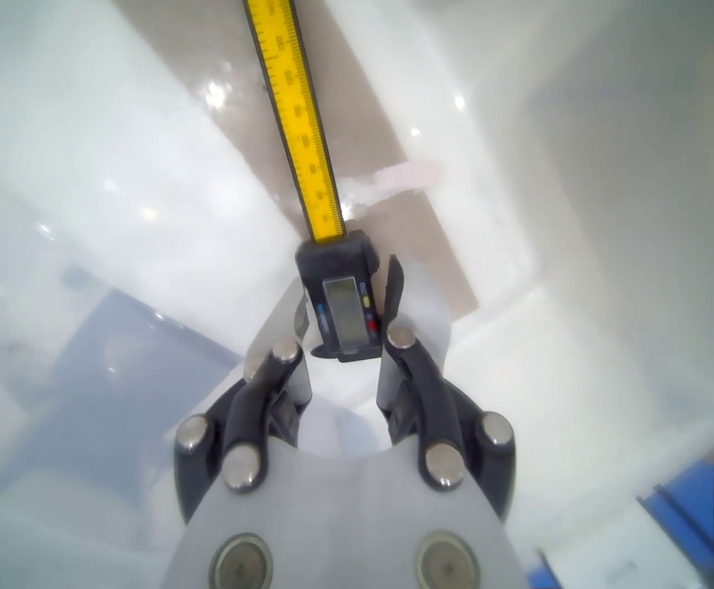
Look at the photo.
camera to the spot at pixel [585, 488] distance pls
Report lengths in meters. Estimated at 0.351 meters.
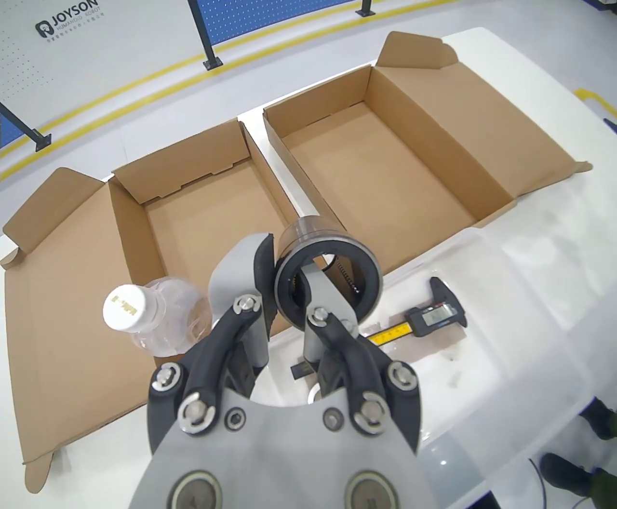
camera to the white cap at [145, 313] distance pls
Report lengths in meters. Estimated at 0.145 meters.
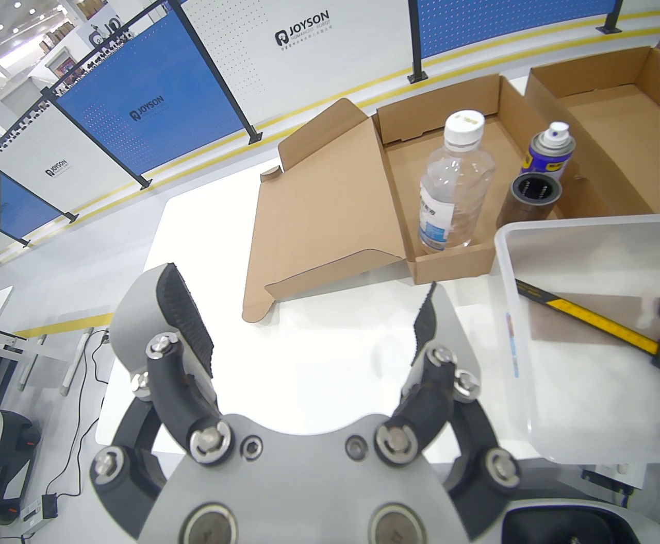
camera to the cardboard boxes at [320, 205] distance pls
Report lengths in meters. Estimated at 0.418 meters.
